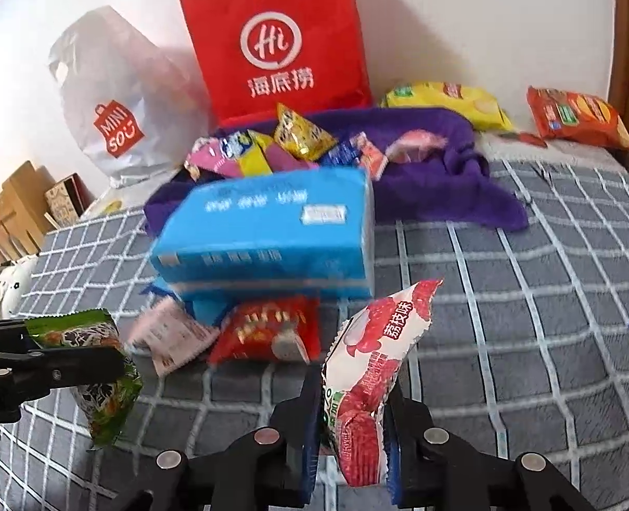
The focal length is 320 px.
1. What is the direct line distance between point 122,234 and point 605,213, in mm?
545 mm
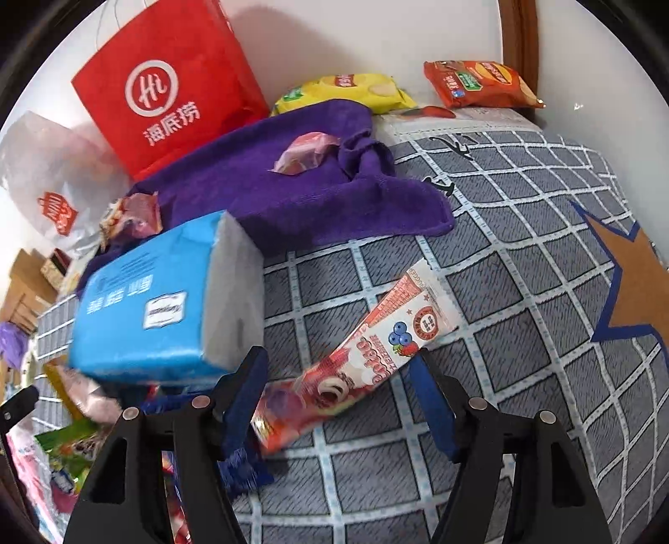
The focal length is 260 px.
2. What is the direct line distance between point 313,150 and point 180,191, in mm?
203 mm
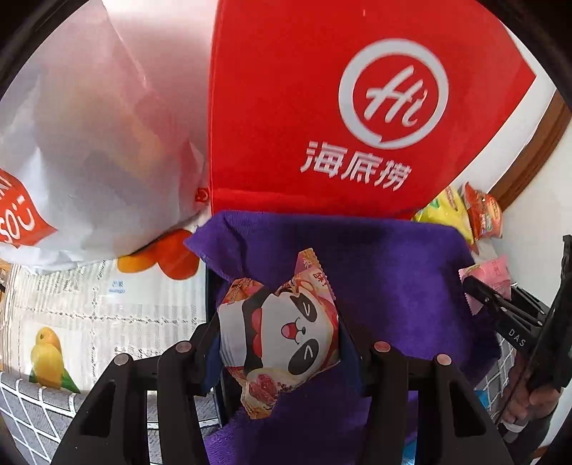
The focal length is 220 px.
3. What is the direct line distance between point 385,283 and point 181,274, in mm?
195 mm
